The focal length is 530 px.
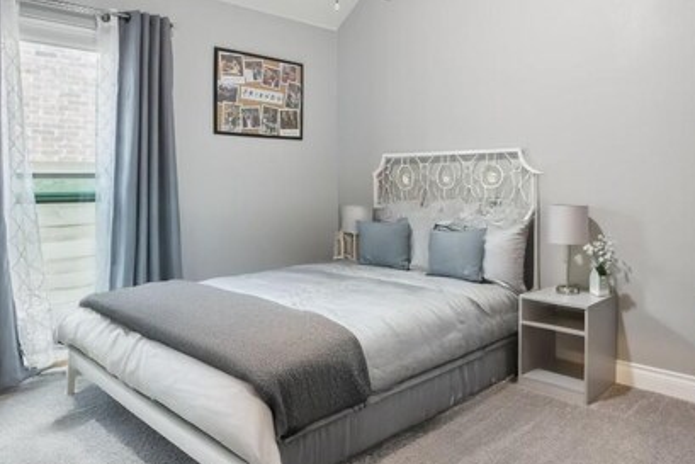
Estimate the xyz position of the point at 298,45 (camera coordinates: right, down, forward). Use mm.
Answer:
(-414, -1616, 4586)

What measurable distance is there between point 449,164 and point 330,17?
1.83 metres

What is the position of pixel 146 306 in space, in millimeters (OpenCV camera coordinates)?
(-921, 339, 2707)

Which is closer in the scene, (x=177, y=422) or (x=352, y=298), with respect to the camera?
(x=177, y=422)

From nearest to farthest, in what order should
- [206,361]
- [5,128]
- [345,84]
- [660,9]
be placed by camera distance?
[206,361] → [660,9] → [5,128] → [345,84]

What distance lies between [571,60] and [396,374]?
215cm

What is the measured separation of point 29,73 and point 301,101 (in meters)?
1.91

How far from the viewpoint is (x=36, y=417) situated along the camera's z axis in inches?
120

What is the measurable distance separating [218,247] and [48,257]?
107 cm

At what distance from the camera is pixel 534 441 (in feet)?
8.01

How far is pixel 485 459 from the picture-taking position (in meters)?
2.32

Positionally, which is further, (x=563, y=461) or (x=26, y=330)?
(x=26, y=330)

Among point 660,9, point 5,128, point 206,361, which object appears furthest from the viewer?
point 5,128

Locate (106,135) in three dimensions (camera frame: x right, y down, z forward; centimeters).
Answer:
(-156, -65, 372)

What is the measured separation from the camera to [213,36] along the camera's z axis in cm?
412

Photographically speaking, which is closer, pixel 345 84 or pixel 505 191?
pixel 505 191

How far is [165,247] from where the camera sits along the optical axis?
3910mm

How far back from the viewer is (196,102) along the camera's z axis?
4073mm

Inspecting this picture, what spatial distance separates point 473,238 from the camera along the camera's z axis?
3.27m

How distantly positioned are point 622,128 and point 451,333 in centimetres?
155

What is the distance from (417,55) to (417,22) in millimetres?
252

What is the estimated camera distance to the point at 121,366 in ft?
8.46

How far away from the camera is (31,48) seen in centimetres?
352
